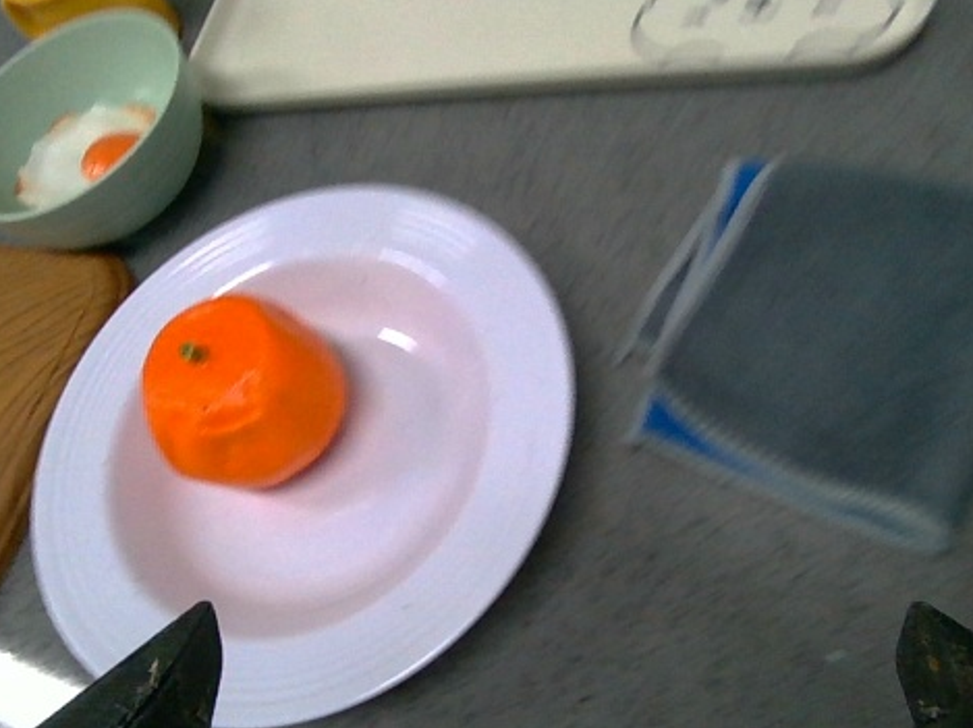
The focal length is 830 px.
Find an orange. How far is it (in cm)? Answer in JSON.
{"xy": [241, 382], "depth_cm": 29.7}
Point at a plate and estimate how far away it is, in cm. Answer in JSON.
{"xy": [343, 575], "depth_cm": 31.0}
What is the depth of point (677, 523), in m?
0.290
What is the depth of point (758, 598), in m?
0.271
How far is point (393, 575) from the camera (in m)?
0.293
